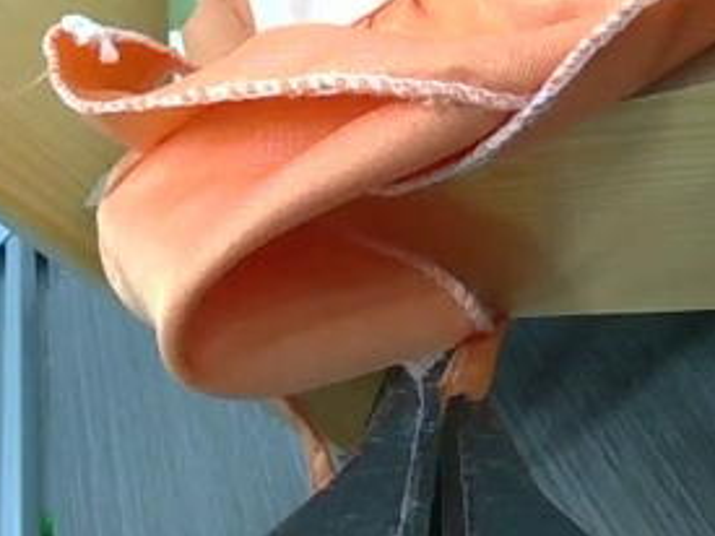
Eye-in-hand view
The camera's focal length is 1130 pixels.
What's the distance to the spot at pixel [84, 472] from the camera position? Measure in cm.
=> 40.4 cm
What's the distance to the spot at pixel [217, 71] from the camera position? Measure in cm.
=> 16.3 cm
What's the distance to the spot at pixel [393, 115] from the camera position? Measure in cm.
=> 14.3 cm
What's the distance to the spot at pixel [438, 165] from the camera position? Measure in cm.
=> 14.8 cm
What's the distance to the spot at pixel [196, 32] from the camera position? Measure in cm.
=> 23.1 cm
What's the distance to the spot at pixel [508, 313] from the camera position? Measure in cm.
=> 20.4 cm
